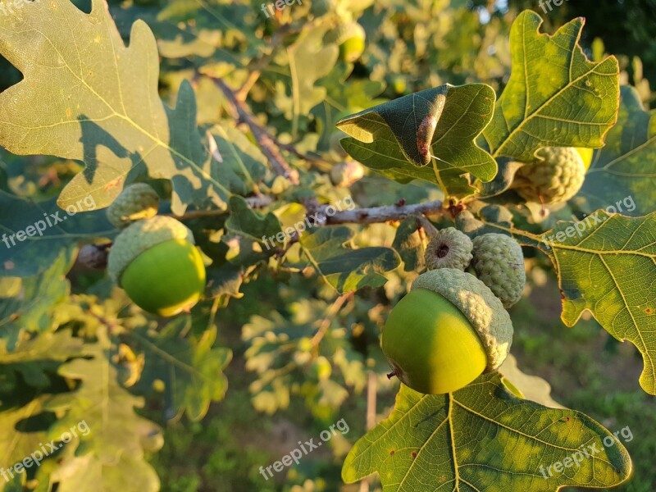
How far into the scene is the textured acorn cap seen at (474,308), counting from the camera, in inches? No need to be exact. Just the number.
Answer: 5
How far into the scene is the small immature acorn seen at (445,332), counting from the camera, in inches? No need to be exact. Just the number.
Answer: 5
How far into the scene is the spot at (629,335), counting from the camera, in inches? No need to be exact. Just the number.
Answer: 5
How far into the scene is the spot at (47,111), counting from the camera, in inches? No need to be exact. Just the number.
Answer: 5
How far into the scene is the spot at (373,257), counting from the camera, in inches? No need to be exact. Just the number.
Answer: 6
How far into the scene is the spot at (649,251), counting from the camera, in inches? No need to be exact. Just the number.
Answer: 5
